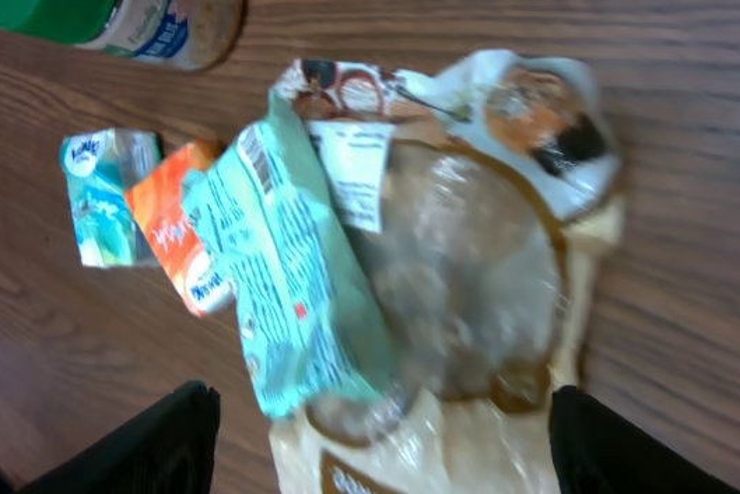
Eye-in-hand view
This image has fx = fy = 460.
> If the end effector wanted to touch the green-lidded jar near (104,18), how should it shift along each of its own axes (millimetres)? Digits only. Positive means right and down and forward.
[-109, -77, 114]
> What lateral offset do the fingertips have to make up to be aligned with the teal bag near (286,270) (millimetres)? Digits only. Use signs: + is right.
-40
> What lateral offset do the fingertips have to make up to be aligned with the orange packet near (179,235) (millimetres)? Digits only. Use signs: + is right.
-104
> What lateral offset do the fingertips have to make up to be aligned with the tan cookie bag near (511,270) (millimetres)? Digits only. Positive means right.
39
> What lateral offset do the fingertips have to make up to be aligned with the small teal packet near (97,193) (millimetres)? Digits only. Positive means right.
-157
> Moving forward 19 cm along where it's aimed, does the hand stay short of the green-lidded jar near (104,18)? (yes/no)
no
